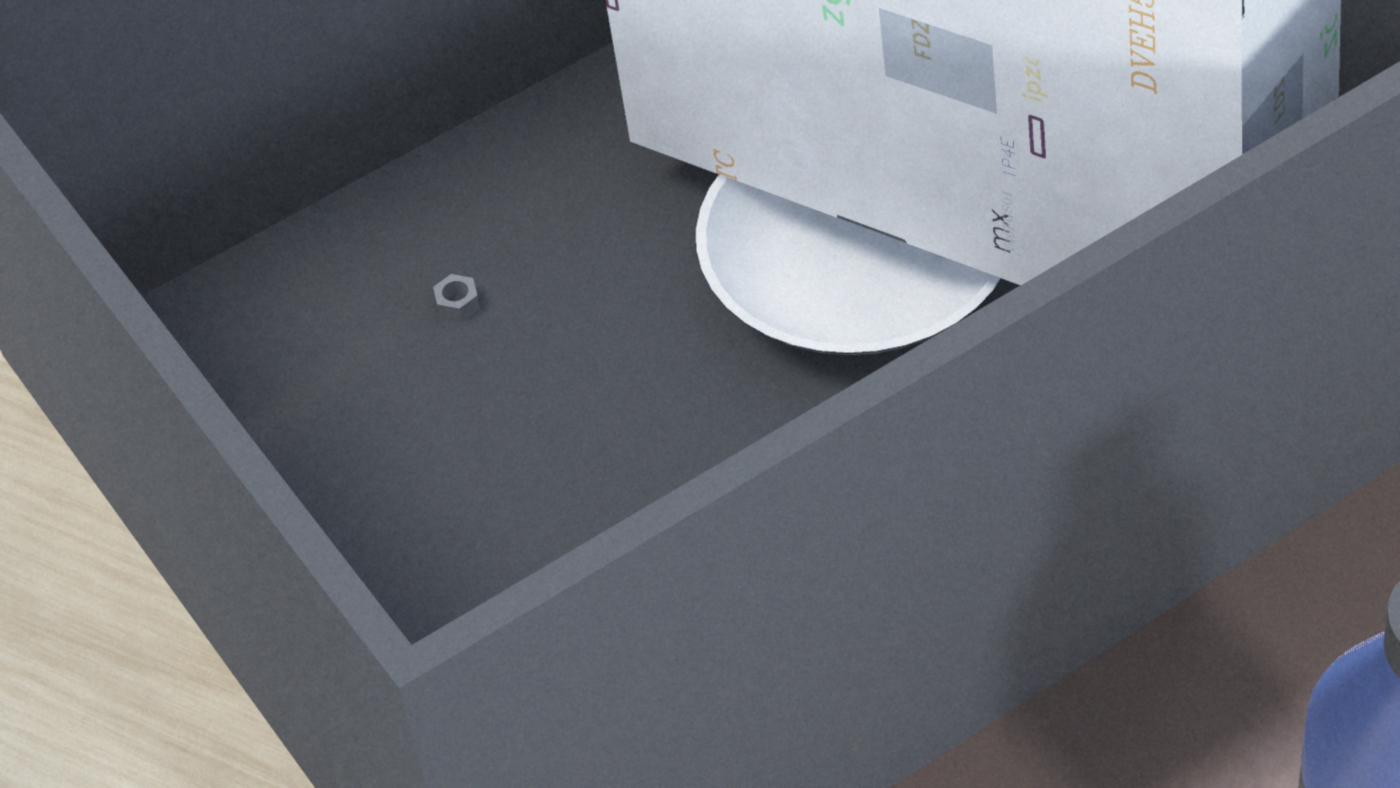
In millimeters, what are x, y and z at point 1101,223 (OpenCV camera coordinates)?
(115, -49, 941)

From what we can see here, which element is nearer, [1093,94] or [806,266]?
[1093,94]

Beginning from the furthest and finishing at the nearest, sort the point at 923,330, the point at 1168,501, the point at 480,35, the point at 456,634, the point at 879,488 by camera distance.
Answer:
the point at 480,35 > the point at 923,330 > the point at 1168,501 > the point at 879,488 > the point at 456,634

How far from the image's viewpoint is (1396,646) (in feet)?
2.436

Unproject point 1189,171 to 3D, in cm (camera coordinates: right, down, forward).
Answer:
(13.5, -6.1, 90.6)

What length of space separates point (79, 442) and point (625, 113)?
215mm

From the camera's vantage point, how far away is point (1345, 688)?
0.773m

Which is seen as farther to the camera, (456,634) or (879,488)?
(879,488)

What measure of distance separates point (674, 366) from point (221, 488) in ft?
0.753

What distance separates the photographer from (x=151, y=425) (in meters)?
0.862

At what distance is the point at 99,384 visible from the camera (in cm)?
90.4

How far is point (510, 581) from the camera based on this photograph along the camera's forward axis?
971 mm

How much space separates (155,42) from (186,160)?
0.051 m

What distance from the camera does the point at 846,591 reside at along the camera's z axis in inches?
32.89

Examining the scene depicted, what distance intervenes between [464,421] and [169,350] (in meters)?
0.203

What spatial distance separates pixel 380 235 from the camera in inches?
41.77

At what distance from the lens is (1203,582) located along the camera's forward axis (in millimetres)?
949
